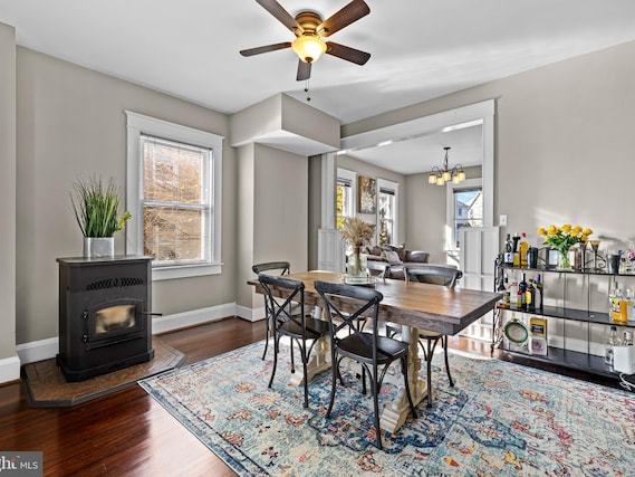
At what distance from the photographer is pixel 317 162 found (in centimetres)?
510

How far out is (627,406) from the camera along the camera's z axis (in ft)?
7.09

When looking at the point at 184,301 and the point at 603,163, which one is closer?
the point at 603,163

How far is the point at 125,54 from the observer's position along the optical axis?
9.93ft

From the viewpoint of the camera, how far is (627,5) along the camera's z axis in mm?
2324

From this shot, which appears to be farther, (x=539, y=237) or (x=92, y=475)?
(x=539, y=237)

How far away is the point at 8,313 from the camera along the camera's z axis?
263 centimetres

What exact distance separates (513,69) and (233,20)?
2.75m

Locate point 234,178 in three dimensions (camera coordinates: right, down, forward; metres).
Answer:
(-1.16, -0.85, 4.57)

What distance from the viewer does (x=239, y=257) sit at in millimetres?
4537

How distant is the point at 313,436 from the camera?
187 centimetres

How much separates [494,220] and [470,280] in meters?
0.71

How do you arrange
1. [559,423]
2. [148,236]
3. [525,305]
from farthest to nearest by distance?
[148,236]
[525,305]
[559,423]

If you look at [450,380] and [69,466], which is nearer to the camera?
[69,466]

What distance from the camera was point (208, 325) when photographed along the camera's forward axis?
4096 millimetres

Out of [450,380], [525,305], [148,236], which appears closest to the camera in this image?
[450,380]

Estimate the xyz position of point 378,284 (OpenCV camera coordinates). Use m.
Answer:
(0.49, 0.36, 2.56)

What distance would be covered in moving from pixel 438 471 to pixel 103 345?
262 centimetres

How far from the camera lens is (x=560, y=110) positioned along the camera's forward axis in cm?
309

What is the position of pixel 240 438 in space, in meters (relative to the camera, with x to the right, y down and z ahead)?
(-0.44, 1.14, 1.87)

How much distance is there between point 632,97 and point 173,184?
15.3ft

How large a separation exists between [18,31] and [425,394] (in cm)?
425

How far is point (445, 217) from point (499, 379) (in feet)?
20.6
